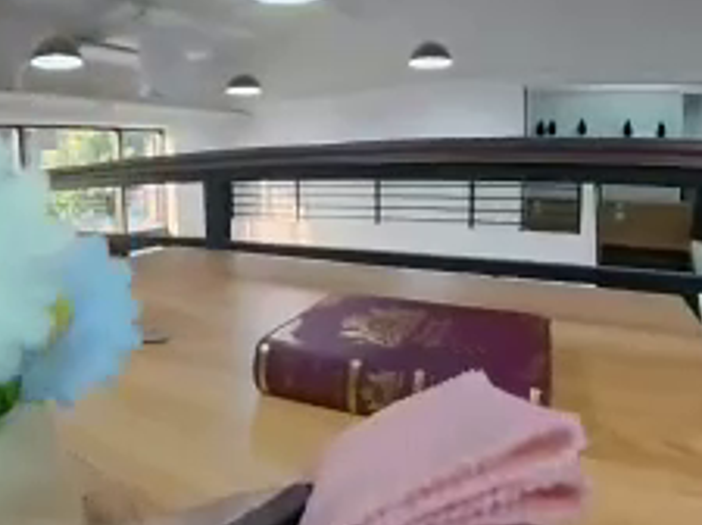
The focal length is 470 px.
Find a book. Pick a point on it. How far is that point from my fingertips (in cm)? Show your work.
Where the fingertips would meet: at (306, 485), depth ≈ 10.7 cm
Book: at (400, 351), depth ≈ 34.6 cm
Forward = object depth - fingertip depth = 34.6 - 10.7 = 23.9 cm
Right of the fingertips ≈ 5.5 cm
Down from the fingertips ≈ 1.3 cm
Distance = √(forward² + right² + down²) = √(23.9² + 5.5² + 1.3²) = 24.6 cm
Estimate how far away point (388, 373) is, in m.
0.32
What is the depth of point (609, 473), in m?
0.25
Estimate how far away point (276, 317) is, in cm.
56.6
